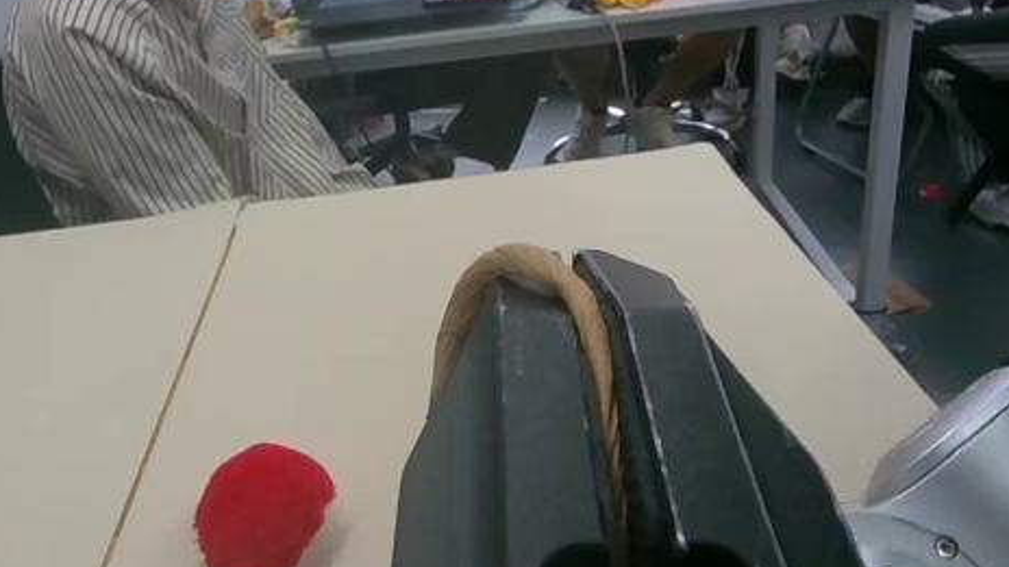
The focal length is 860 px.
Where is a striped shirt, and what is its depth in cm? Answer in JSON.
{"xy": [148, 103], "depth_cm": 87.8}
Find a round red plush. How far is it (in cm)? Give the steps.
Position in the image: (264, 502)
Edges: (205, 488), (310, 540)
Size in pixels = √((310 - 205)² + (540 - 488)²) = 117 px
Actual size ≈ 5.2 cm
Depth = focal length × actual size / size in pixels = 860 × 5.2 / 117 = 38.2 cm
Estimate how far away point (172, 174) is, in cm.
90.2
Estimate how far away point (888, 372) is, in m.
0.458
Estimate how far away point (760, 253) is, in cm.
59.6
